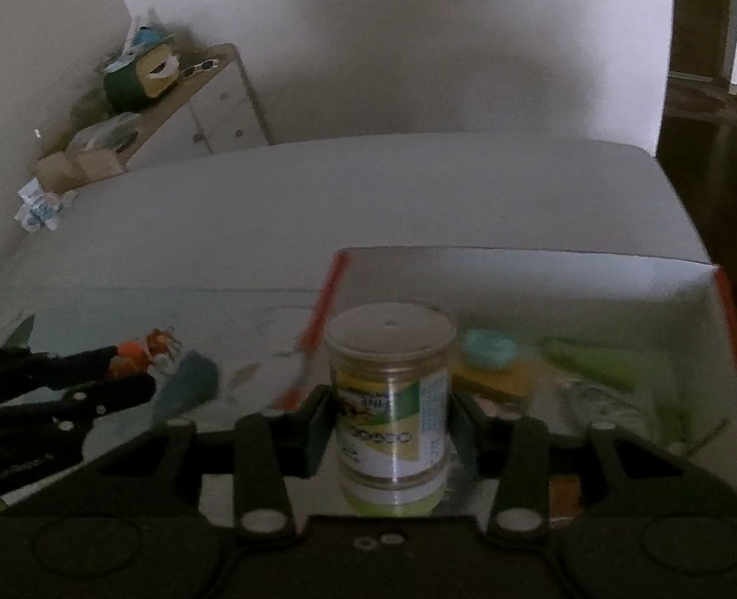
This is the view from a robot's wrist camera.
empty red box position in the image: not in frame
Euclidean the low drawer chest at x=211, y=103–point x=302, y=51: 306 mm
